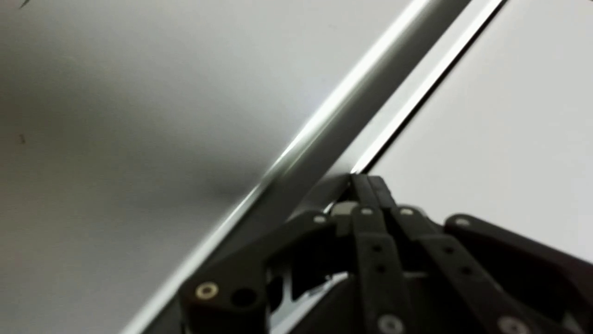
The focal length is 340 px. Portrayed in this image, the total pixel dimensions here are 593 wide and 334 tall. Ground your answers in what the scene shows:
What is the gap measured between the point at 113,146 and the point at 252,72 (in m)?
0.08

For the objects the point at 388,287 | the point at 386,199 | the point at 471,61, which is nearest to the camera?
the point at 388,287

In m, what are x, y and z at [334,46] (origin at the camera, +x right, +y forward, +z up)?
(0.020, 0.189, 0.068)

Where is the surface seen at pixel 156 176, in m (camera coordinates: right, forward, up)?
(-0.069, 0.167, -0.004)

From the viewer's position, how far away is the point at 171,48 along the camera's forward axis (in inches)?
6.40

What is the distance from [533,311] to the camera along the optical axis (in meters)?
0.08

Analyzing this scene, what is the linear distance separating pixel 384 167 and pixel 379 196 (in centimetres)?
4.3

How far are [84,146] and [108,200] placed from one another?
2.7 centimetres

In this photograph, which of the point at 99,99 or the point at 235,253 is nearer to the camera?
the point at 235,253

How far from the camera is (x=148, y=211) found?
0.17 m

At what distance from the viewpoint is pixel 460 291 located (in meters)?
0.08

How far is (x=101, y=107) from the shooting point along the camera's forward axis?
156mm

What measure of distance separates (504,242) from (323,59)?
12.7 cm

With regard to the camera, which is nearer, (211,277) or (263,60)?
(211,277)

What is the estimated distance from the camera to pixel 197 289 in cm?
9.2

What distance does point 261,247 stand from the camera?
4.30 inches

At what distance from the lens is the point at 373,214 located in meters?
0.13

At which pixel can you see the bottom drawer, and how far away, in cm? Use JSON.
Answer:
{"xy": [116, 185], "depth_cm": 16.1}
